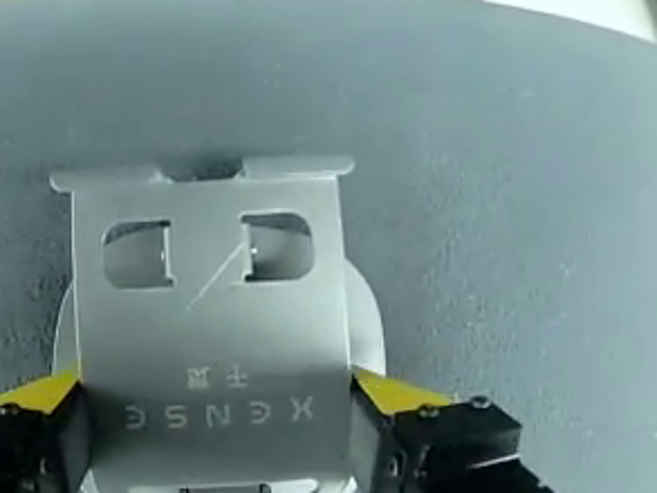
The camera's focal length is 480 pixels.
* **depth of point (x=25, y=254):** 4.2 inches
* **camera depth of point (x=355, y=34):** 5.3 inches
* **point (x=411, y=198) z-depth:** 5.2 inches
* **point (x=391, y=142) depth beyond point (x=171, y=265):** 1.3 inches
